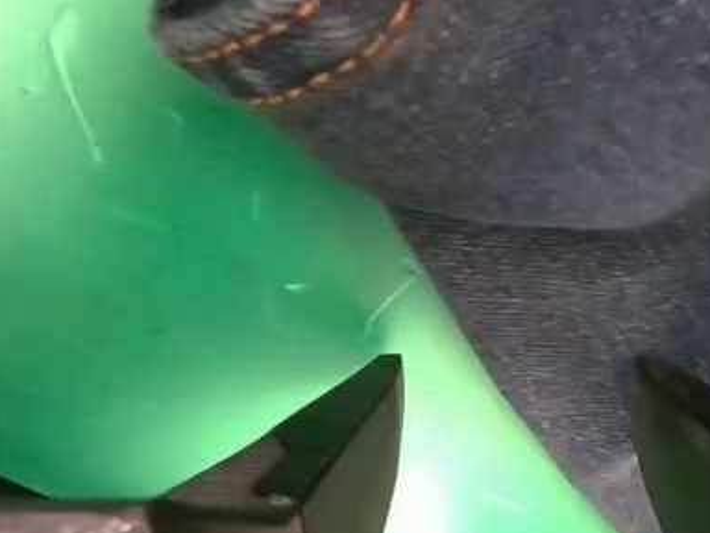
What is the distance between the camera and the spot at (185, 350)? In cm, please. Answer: 10.5
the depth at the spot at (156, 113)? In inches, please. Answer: 3.5
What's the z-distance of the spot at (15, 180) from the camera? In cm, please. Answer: 8.9
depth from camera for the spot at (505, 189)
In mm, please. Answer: 94
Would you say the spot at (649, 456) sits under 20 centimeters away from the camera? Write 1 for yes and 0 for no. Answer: 1
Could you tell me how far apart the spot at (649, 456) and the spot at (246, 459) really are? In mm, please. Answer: 61
